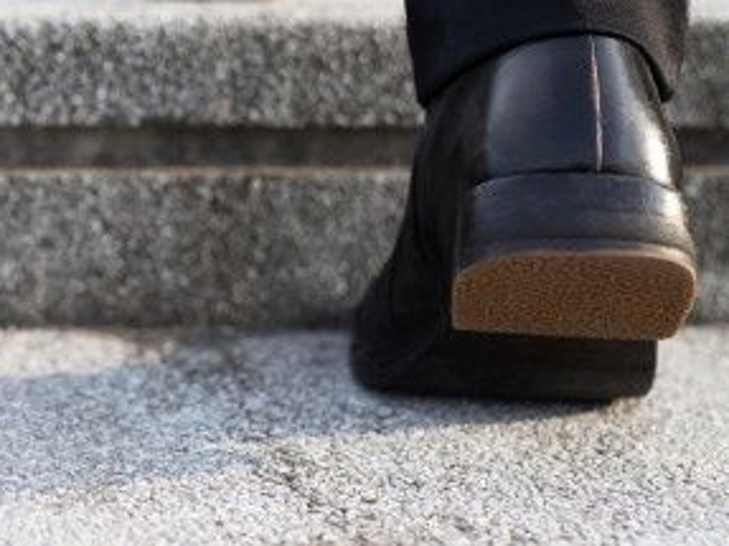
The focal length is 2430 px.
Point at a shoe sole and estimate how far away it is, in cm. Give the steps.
Position in the image: (516, 369)
Edges: (354, 369), (654, 369)
Apparent span = 654 − 354 = 300 px
Physical span ≈ 10.9 cm
Depth = focal length × physical span / apparent span = 2430 × 10.9 / 300 = 88.3 cm
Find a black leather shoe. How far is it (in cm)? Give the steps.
Position in the image: (534, 234)
Edges: (461, 394), (626, 41)
Apparent span = √((626 − 461)² + (394 − 41)²) = 390 px
Physical span ≈ 12.7 cm
Depth = focal length × physical span / apparent span = 2430 × 12.7 / 390 = 79.1 cm
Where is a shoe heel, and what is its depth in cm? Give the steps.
Position in the image: (575, 257)
Edges: (458, 257), (694, 260)
Apparent span = √((694 − 458)² + (260 − 257)²) = 236 px
Physical span ≈ 7.6 cm
Depth = focal length × physical span / apparent span = 2430 × 7.6 / 236 = 78.3 cm
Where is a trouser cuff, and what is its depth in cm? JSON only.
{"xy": [544, 8], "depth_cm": 79.3}
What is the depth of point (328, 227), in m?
0.994
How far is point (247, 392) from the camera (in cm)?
91.7
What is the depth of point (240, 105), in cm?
98.8
